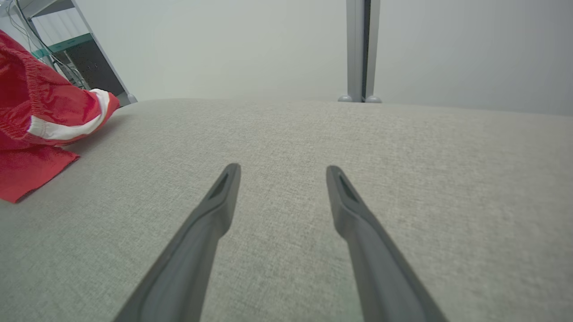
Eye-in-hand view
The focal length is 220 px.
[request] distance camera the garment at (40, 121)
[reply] 271 mm
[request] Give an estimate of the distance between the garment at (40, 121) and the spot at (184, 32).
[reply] 520 mm
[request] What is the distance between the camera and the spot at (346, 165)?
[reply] 186 mm
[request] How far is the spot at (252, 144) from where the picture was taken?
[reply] 239 mm
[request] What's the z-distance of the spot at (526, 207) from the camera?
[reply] 129 mm
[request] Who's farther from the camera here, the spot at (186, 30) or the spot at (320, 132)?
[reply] The spot at (186, 30)
